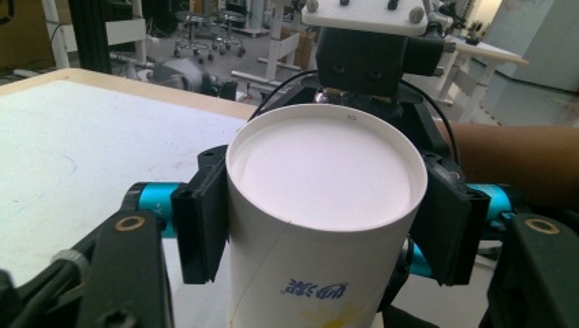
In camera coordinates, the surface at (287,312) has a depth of 7.9 centimetres.
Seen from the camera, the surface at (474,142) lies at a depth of 25.7 centimetres.
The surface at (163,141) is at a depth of 38.5 centimetres.
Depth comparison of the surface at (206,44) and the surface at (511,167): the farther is the surface at (206,44).
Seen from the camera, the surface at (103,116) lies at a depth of 41.3 centimetres.
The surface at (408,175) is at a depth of 8.3 centimetres.
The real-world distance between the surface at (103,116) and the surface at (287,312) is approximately 43.6 centimetres.
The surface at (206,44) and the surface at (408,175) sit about 383.2 centimetres from each other.
